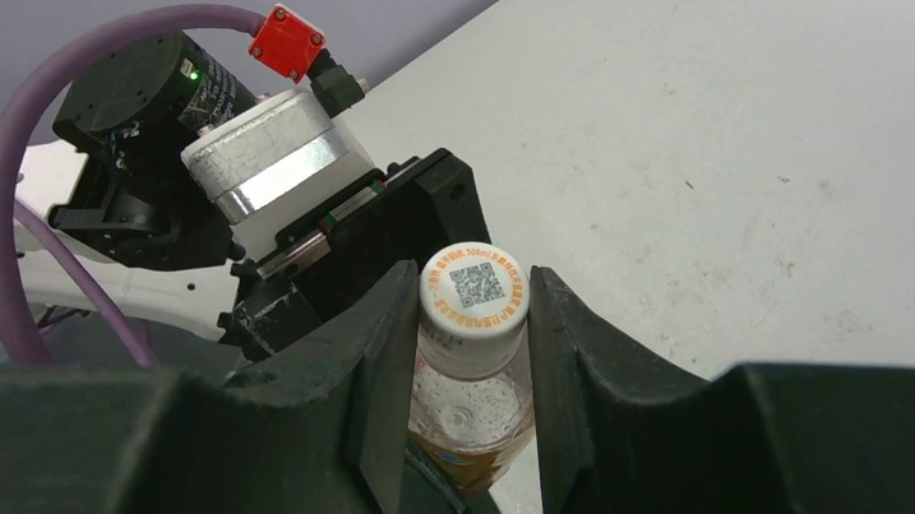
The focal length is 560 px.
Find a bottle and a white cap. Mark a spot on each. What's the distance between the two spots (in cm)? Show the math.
Bottle: pixel (470, 412), depth ≈ 16.1 cm
White cap: pixel (474, 283), depth ≈ 13.7 cm
Difference in the image plane ≈ 4.1 cm
Depth difference = 16.1 − 13.7 = 2.4 cm
Total distance = √(difference in the image plane² + depth difference²) = √(4.1² + 2.4²) = 4.8 cm
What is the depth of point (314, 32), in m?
0.18
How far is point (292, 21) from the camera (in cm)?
17.4
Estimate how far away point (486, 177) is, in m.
0.66
